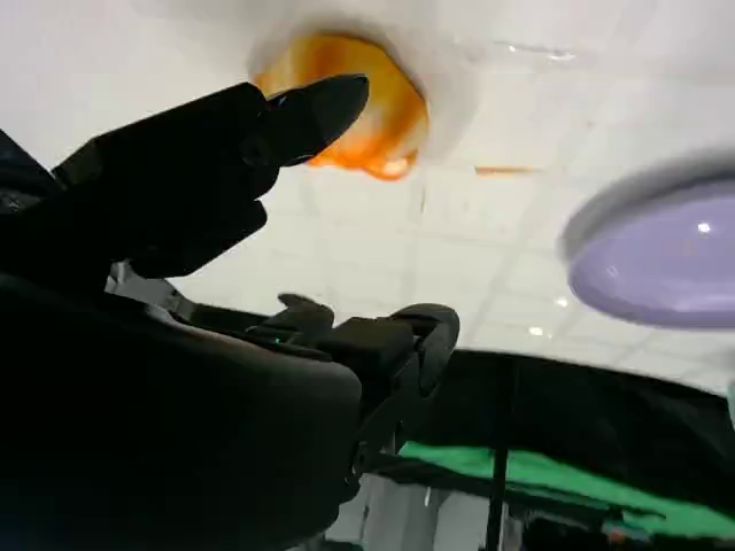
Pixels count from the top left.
(1) Camera-to-spot at (417, 251) range (cm)?
Solution: The spot at (417, 251) sits about 41 cm away.
(2) For the log: distance between the spot at (291, 256) and the spot at (453, 215) (cm)?
Solution: ~19 cm
(3) How far is the spot at (485, 134) from me, looking through this camera (cm)?
Solution: About 27 cm from the camera.
(4) Please report the distance between the lens and the spot at (53, 56). [cm]
Solution: Looks like 29 cm.
(5) How far away from the viewer does the spot at (526, 243) sit (cm)?
Solution: Maybe 36 cm.
(6) Can you tell how far the spot at (476, 227) is from the camera (cm)?
Solution: Somewhere near 36 cm.
